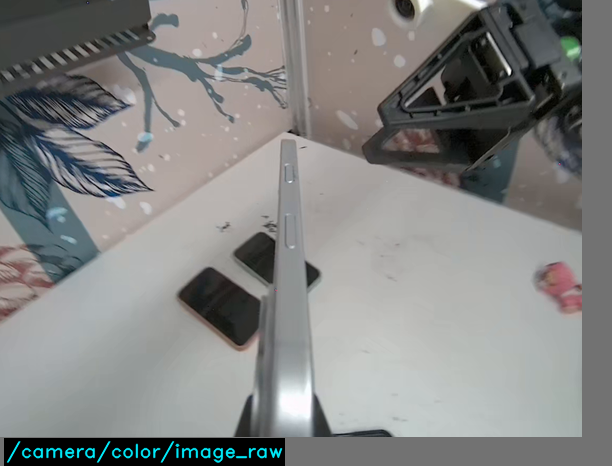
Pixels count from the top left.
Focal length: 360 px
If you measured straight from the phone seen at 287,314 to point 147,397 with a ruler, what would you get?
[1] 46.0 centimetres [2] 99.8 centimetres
1
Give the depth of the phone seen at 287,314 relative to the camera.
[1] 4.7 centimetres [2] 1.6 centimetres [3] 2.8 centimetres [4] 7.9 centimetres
4
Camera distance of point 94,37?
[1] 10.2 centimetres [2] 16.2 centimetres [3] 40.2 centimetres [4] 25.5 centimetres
3
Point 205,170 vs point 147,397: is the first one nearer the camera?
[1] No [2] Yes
1
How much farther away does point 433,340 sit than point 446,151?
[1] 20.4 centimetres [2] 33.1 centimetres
1
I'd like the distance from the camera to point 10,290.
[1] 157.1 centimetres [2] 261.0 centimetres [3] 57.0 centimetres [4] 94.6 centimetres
3
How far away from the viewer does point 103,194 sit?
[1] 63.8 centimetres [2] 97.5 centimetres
1
